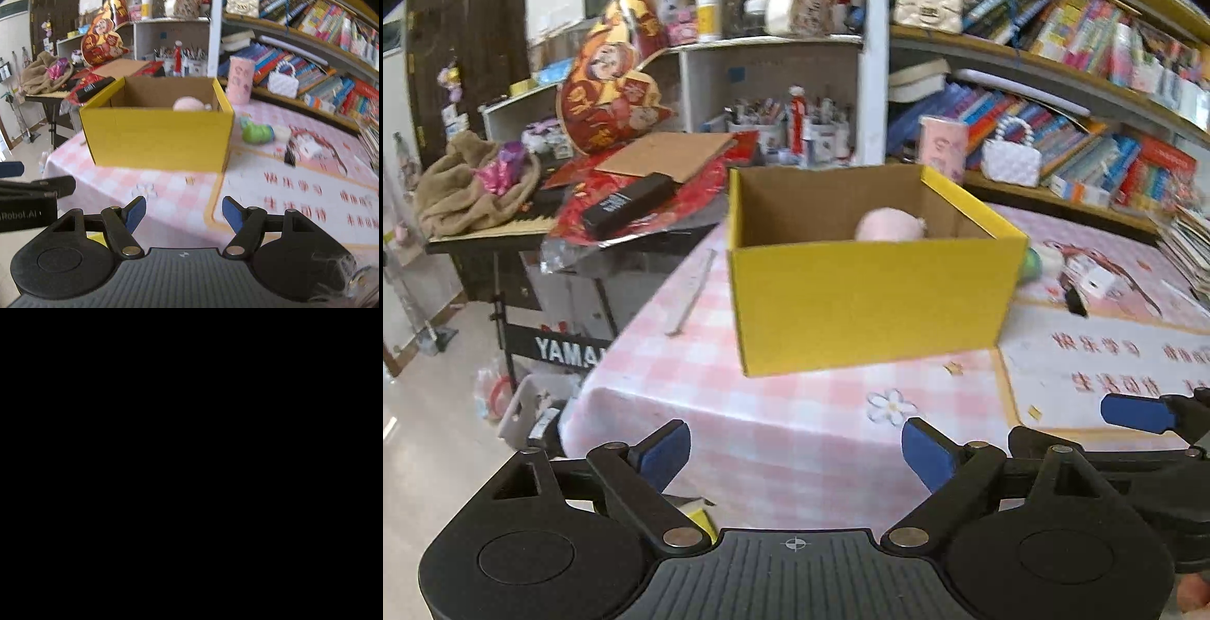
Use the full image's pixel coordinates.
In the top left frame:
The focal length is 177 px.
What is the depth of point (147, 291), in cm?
3.8
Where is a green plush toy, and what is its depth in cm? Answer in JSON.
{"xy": [256, 134], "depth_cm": 36.5}
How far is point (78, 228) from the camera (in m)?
0.06
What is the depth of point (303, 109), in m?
0.59
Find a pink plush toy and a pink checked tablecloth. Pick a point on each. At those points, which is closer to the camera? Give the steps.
Pink plush toy: at (188, 104), depth ≈ 37.3 cm
Pink checked tablecloth: at (171, 189), depth ≈ 28.2 cm
Compare the depths: 28.2 < 37.3
Closer: pink checked tablecloth
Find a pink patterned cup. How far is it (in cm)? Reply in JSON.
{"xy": [240, 81], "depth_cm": 52.8}
